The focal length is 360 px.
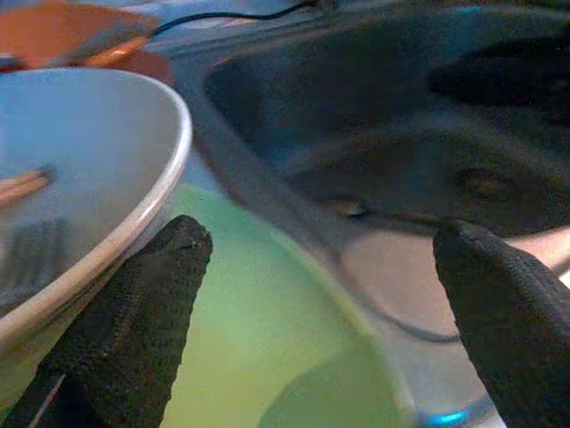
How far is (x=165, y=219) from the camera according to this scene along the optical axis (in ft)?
0.31

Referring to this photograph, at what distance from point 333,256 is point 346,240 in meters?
0.01

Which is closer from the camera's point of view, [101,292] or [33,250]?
[101,292]

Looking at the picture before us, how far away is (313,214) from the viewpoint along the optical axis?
0.18m

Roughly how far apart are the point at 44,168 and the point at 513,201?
50.1cm

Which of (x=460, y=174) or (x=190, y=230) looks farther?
(x=460, y=174)

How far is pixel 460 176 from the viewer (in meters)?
0.49

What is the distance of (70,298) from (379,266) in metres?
0.12

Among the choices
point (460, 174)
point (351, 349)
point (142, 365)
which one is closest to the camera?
point (142, 365)

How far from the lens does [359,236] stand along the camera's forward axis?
0.17m

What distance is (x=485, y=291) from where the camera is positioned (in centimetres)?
7.7

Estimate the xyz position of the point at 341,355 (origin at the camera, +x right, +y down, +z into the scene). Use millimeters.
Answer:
(17, 45, 113)

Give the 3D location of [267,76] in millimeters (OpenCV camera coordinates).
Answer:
(-23, -161, 417)

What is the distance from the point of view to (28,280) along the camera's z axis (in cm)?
13.3

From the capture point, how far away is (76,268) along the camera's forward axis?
68 millimetres

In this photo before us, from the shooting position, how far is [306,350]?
4.47 inches

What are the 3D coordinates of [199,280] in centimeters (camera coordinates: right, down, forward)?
(-2.2, 1.7, 9.0)

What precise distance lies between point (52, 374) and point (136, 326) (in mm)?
13

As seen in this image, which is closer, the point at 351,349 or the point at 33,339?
the point at 33,339

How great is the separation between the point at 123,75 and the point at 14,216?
0.07 m

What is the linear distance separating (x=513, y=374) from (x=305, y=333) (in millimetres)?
63

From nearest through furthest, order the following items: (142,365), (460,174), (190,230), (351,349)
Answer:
(142,365) → (190,230) → (351,349) → (460,174)

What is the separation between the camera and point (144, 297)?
2.55 inches
